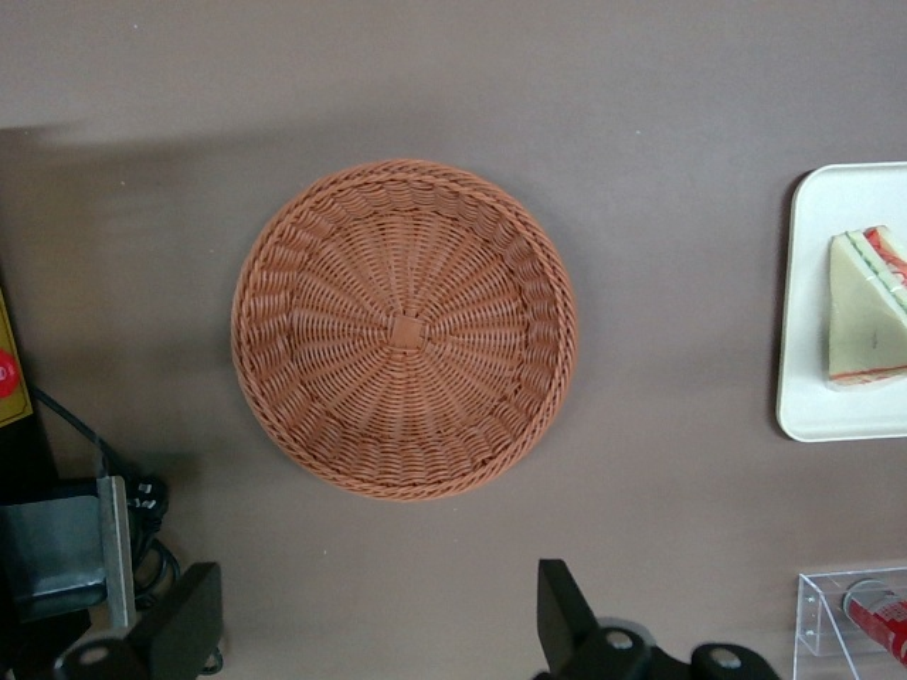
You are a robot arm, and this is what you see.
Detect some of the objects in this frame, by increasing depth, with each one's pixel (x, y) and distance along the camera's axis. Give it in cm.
1. yellow emergency stop box: [14, 397], 48.1 cm
2. sandwich: [868, 330], 48.3 cm
3. round wicker basket: [403, 329], 50.3 cm
4. white rectangular tray: [832, 200], 50.6 cm
5. clear acrylic box: [828, 646], 59.8 cm

